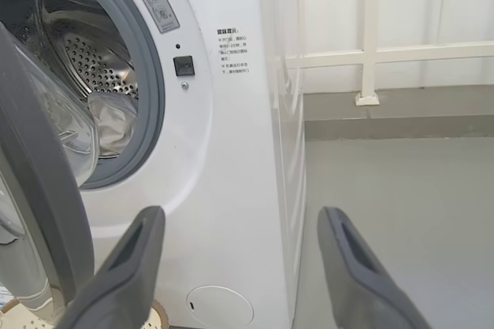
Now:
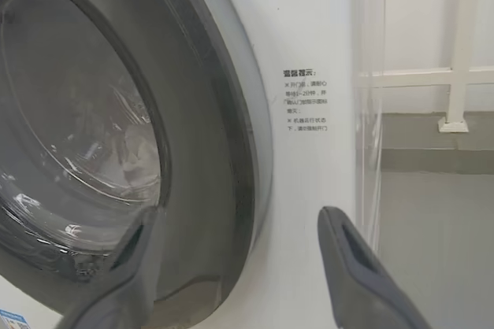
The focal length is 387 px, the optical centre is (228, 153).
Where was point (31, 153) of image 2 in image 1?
hidden
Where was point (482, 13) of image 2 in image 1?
[386, 4]
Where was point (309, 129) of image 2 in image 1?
[236, 71]
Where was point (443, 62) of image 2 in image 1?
[356, 45]
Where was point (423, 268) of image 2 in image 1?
[344, 211]
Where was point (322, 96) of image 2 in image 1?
[244, 47]
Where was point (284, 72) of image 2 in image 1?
[217, 31]
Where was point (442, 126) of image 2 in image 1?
[358, 100]
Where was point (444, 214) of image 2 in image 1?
[361, 170]
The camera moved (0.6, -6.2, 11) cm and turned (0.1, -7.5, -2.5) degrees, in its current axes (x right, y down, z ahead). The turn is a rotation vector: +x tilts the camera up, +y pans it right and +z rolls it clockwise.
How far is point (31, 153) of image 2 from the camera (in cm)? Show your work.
In image 1: hidden, so can't triangulate
Depth ≈ 46.7 cm
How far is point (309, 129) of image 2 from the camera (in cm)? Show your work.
In image 1: (236, 71)
Lens distortion: small
With the camera's turn undone = (236, 71) rotated by (-0.1, 7.5, 2.5) degrees = (291, 72)
Parallax in y = 72 - 129 = -57 px
Pixels from centre = 72 - 153 = -81 px
Depth = (focal length * move down - pixels from centre * move ahead) / parallax = (387 * (-6.2) - (-81) * 11) / (-57) = (-2399.4 - (-891)) / (-57) = -1508.4 / (-57) = 26.5 cm
